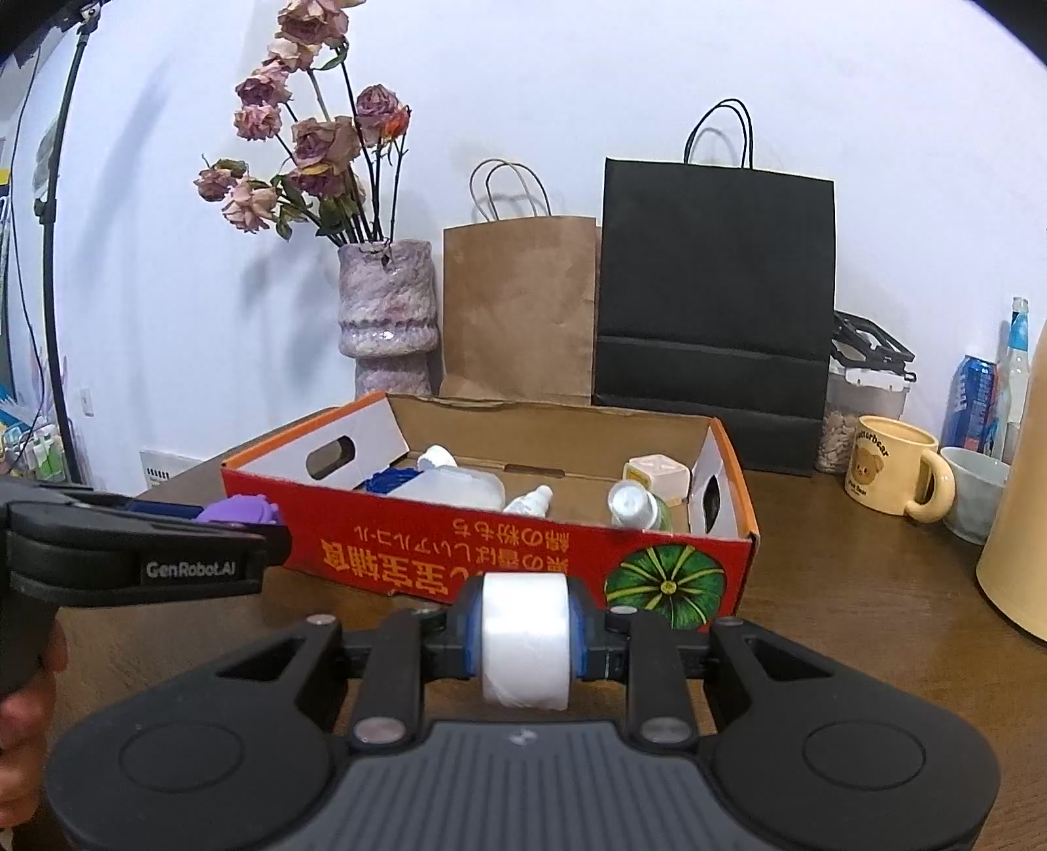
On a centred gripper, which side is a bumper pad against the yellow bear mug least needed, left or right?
left
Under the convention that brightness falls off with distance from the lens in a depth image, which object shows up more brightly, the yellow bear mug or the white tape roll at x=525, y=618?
the white tape roll
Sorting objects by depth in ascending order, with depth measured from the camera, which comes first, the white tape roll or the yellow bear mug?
the white tape roll
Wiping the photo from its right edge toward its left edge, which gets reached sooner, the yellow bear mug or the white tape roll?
the yellow bear mug
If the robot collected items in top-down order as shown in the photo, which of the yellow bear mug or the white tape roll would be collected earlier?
the yellow bear mug
